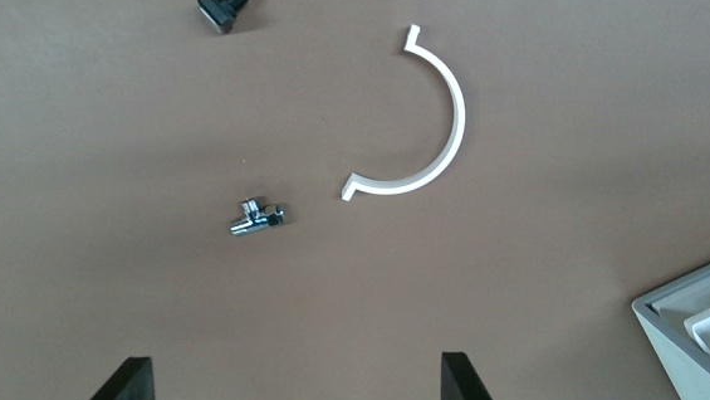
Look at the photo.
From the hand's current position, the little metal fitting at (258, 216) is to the left.
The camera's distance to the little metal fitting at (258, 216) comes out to 0.54m.
